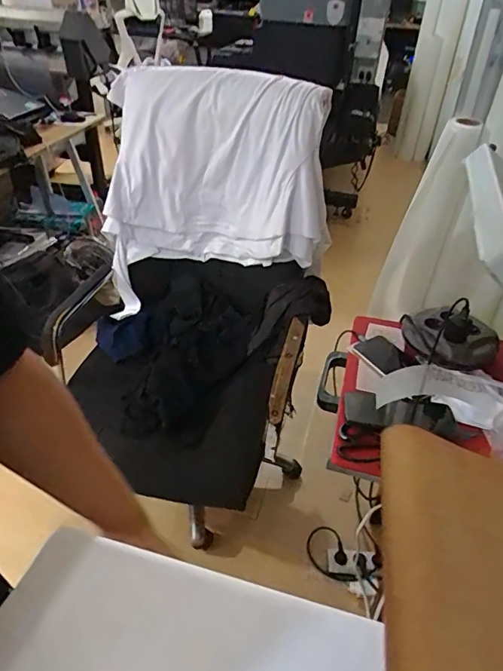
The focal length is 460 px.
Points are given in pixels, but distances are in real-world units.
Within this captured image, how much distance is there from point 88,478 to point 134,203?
94.8 centimetres

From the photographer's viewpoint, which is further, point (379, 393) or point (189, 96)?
point (189, 96)

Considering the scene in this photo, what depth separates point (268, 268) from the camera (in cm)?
127.7

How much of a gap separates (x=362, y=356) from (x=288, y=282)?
45.0 cm

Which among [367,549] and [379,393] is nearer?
[379,393]

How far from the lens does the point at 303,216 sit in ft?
3.835

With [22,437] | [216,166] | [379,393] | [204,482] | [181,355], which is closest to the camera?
[22,437]

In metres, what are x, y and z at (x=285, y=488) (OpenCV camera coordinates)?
(0.110, 0.501, 1.510)

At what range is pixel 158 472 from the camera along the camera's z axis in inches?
44.46

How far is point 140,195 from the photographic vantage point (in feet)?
4.146

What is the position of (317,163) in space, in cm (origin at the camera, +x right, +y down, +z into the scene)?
(16.6, -43.3, 115.7)

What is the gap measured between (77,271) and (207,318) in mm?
1176

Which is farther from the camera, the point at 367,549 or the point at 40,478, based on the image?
the point at 367,549

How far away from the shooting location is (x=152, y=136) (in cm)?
122.5

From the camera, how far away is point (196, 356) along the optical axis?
1.346m

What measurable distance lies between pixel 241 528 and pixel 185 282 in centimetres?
78.6

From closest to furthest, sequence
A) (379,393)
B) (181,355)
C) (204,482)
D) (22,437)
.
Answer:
(22,437)
(379,393)
(204,482)
(181,355)

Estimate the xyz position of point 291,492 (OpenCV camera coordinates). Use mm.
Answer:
(128, 509, 1490)

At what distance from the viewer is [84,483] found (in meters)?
0.470

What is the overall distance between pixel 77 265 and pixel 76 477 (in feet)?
6.614

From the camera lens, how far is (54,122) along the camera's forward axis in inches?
85.72

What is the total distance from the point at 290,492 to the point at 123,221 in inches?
38.51

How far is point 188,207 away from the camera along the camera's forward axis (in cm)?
129.5
